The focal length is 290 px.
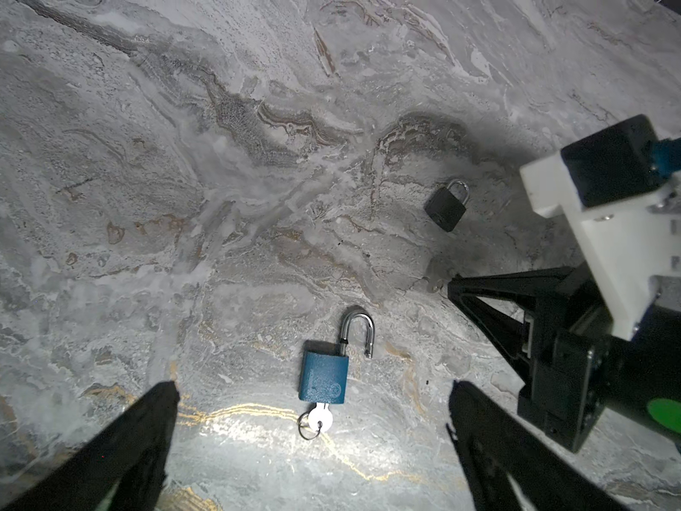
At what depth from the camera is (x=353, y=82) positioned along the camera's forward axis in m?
0.285

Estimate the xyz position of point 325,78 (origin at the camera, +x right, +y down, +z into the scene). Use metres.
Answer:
(-0.016, -0.166, 0.276)

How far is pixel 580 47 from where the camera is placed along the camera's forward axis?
1.265ft

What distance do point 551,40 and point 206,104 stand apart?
1.400ft

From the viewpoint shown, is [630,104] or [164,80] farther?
[630,104]

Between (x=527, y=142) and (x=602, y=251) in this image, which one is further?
(x=527, y=142)

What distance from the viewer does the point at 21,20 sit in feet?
0.663

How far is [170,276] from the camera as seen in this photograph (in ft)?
0.716

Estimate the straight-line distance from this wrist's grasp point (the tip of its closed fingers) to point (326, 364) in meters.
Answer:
0.142

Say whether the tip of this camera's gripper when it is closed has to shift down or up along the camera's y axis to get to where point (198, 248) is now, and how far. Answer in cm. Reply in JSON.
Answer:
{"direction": "up", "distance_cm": 5.1}

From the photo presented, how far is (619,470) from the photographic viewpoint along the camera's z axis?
12.69 inches

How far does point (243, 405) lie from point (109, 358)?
4.12 inches

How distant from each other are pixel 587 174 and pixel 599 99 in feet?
1.155

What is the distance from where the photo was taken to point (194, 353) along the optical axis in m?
0.218

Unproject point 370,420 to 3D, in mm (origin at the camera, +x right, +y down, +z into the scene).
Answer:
(24, 130, 254)

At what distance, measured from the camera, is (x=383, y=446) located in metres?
0.255

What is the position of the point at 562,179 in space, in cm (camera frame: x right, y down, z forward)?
(10.9, -3.6, 15.0)

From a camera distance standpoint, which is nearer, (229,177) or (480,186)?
(229,177)

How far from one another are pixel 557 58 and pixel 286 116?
0.356 m

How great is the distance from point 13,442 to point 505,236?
0.437 meters

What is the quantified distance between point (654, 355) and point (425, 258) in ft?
0.511

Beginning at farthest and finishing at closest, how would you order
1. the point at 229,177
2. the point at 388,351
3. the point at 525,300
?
the point at 388,351, the point at 229,177, the point at 525,300

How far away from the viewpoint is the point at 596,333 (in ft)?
0.519

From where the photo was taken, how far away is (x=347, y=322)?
0.252 meters

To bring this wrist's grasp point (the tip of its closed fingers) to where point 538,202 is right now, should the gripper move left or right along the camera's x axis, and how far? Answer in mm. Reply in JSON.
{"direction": "right", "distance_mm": 113}

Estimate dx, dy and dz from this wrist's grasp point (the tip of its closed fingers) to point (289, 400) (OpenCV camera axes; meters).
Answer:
(-0.033, 0.064, 0.140)

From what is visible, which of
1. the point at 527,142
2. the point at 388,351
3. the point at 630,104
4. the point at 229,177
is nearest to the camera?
the point at 229,177
